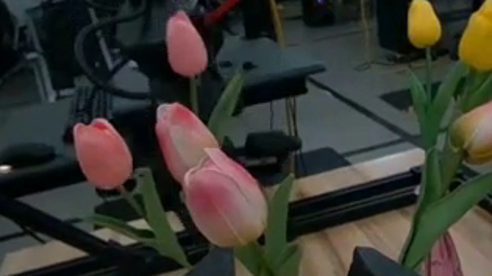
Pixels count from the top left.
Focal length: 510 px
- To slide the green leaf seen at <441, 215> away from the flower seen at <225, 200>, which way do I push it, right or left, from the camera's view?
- right
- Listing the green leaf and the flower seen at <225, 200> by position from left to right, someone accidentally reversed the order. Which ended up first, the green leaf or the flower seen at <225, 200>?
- the green leaf
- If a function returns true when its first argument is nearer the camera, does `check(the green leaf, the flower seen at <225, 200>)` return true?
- no
